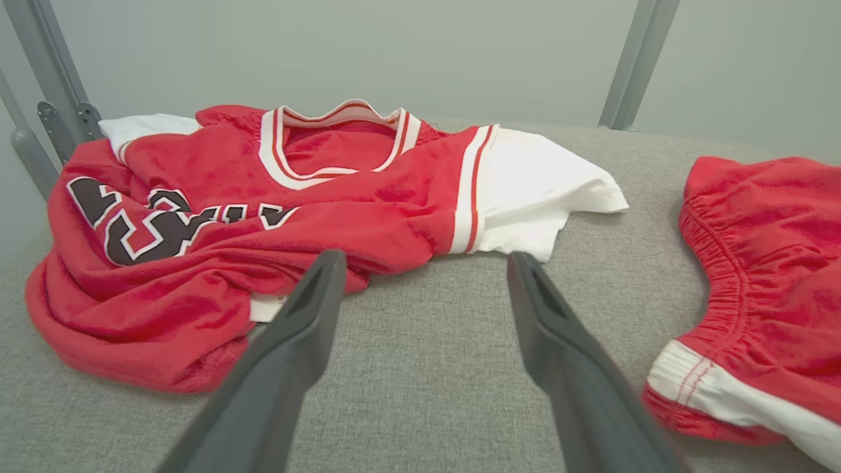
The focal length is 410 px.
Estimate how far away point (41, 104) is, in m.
0.566
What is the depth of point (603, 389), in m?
0.069
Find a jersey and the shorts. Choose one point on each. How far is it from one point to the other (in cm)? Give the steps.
Jersey: pixel (229, 230), depth ≈ 19.8 cm
Shorts: pixel (814, 287), depth ≈ 16.8 cm
Gap across the image ≈ 26.5 cm
Depth gap = 19.8 - 16.8 = 3.0 cm
Total distance = sqrt(gap across the image^2 + depth gap^2) = sqrt(26.5^2 + 3.0^2) = 26.7 cm
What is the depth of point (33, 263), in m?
0.215
